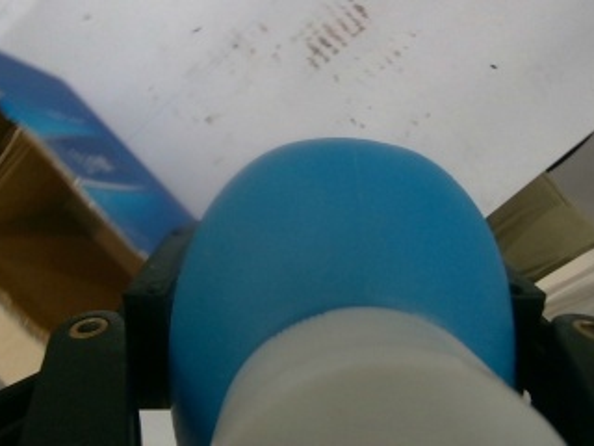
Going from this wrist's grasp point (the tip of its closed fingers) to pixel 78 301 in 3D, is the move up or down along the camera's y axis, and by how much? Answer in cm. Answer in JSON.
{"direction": "down", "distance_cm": 5.7}

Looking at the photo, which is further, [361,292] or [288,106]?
[288,106]

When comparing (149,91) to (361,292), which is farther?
(149,91)

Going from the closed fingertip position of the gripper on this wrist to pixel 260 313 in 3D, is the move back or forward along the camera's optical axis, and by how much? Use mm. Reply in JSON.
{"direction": "back", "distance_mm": 46}

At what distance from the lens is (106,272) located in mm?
389

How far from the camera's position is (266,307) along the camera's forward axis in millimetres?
68

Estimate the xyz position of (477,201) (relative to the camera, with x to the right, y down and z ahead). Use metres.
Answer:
(0.184, -0.022, 0.421)

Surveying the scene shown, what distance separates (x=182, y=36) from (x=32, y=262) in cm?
25.1

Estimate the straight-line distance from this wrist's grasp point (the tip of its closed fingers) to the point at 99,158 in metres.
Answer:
0.259

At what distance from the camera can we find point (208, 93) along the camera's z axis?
39.8cm

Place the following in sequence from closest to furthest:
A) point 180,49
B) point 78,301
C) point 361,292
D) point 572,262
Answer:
1. point 361,292
2. point 78,301
3. point 180,49
4. point 572,262

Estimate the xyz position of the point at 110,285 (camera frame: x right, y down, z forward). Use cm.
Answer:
(-18.0, 6.0, 37.8)

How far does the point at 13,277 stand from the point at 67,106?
15.4 centimetres

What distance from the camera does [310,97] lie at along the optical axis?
0.401 m

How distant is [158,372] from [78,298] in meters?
0.294

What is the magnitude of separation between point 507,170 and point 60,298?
428 mm

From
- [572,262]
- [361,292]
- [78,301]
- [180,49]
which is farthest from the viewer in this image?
[572,262]

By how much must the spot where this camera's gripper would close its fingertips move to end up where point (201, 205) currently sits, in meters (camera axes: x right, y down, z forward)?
(-0.103, -0.026, 0.299)

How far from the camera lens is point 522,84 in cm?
40.5

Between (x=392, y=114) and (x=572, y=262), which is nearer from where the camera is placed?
(x=392, y=114)

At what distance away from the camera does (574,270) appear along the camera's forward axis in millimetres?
504

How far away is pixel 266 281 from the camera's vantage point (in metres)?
0.069

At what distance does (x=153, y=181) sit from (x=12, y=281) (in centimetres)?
15.4

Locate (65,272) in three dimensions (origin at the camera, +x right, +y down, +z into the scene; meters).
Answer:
(-0.200, 0.043, 0.337)

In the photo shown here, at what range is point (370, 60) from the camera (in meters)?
0.397

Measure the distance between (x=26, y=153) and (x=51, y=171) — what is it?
56mm

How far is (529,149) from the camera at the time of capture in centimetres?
41.4
